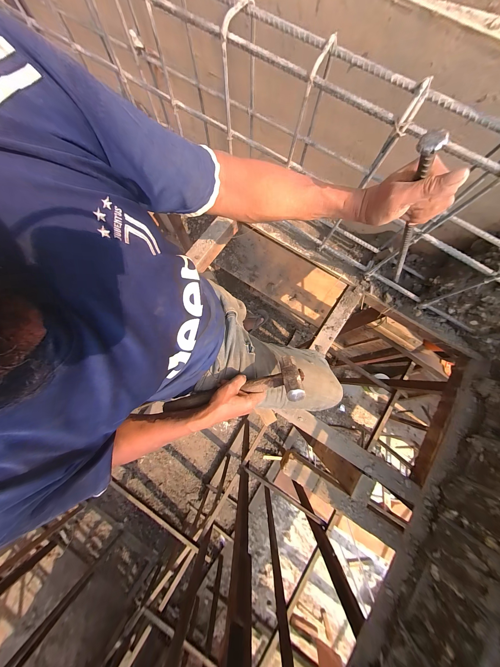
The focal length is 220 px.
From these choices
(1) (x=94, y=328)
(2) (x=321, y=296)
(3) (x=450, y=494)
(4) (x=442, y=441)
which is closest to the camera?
(1) (x=94, y=328)

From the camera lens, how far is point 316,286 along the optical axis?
1765 mm

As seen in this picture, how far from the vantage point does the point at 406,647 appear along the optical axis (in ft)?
1.46

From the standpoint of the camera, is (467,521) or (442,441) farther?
(442,441)

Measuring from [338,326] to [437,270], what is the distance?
0.29m

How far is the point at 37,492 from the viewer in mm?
195

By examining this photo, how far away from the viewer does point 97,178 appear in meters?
0.19

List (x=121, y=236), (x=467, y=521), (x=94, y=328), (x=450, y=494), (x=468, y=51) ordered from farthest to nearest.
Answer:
(x=450, y=494)
(x=467, y=521)
(x=468, y=51)
(x=121, y=236)
(x=94, y=328)

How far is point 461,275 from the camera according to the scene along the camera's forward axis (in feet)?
1.70

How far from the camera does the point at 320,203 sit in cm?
32.3

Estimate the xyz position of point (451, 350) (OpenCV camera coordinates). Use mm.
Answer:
(615, 51, 658)

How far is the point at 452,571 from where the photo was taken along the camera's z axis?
0.44 metres

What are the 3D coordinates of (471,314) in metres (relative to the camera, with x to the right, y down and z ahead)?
(0.566, -0.047, 0.552)

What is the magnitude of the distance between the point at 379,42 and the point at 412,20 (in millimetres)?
45

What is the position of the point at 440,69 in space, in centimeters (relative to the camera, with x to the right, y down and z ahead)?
(30.9, -42.8, 35.0)

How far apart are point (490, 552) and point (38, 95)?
0.87 meters

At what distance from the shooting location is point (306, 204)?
0.33 metres

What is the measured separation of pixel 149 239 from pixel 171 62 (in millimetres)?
658

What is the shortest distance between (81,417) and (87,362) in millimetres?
63

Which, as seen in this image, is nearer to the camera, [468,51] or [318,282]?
[468,51]

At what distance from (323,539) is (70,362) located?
188.2 cm

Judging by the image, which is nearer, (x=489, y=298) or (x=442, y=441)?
(x=489, y=298)

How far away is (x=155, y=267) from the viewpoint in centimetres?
25.8
